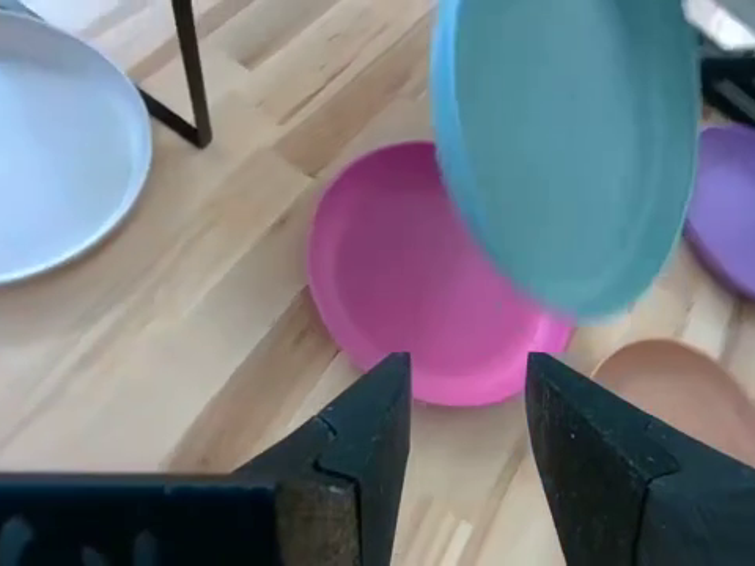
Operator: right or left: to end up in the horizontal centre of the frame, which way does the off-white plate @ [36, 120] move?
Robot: right
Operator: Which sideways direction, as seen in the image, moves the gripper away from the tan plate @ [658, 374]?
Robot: left
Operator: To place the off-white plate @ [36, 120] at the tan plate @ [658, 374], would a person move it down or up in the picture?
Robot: down
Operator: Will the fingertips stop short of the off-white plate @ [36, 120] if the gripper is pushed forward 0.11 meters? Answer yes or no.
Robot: yes
